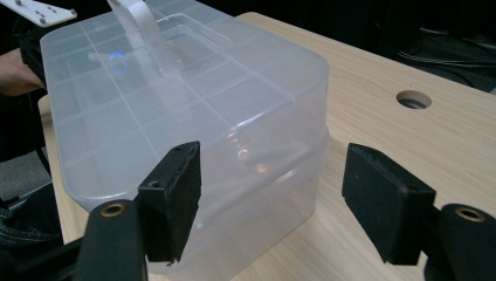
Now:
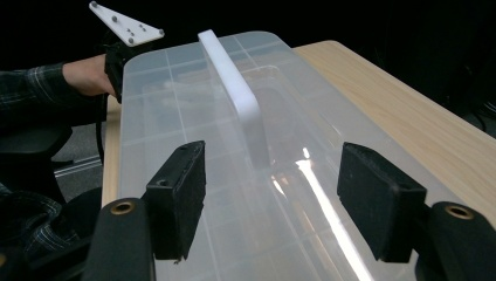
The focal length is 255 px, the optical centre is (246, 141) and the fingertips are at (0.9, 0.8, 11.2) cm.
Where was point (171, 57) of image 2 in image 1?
[84, 27]
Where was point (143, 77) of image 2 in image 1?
[63, 49]
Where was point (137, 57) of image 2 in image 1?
[52, 32]
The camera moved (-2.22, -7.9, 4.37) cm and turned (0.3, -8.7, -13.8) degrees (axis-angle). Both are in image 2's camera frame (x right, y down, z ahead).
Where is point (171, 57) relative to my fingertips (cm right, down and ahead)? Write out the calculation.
In image 1: (84, 27)
Lens distortion: small
Corrected for the turn = (84, 27) rotated by (-0.3, 8.7, 13.8) degrees = (162, 8)
Parallax in y = 8 - 57 = -49 px
Pixels from centre = 8 - 141 = -133 px
Depth = (focal length * move down - pixels from centre * move ahead) / parallax = (255 * (-7.9) - (-133) * 4.37) / (-49) = (-2014.5 - (-581.21)) / (-49) = -1433.29 / (-49) = 29.3 cm
Right of the camera = (x - centre x) * depth / focal length = (171 - 246) * 29.3 / 255 = -8.6 cm
Down from the camera = (y - centre y) * depth / focal length = (57 - 141) * 29.3 / 255 = -9.7 cm
From the fingertips = (right, down, depth) - fingertips = (-8.6, -9.7, 29.3) - (0.9, 0.8, 11.2) = (-9.5, -10.5, 18.1) cm
Between the fingers? no
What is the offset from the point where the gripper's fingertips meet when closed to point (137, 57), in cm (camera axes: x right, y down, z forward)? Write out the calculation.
In image 1: (52, 32)
Lens distortion: small
Corrected for the turn = (52, 32) rotated by (-0.3, 8.7, 13.8) degrees = (135, 8)
Parallax in y = 8 - 57 = -49 px
Pixels from centre = 8 - 141 = -133 px
Depth = (focal length * move down - pixels from centre * move ahead) / parallax = (255 * (-7.9) - (-133) * 4.37) / (-49) = (-2014.5 - (-581.21)) / (-49) = -1433.29 / (-49) = 29.3 cm
Right of the camera ≈ -12.7 cm
Down from the camera ≈ -9.7 cm
From the fingertips = (right, down, depth) - fingertips = (-12.7, -9.7, 29.3) - (0.9, 0.8, 11.2) = (-13.6, -10.5, 18.1) cm
Between the fingers? no
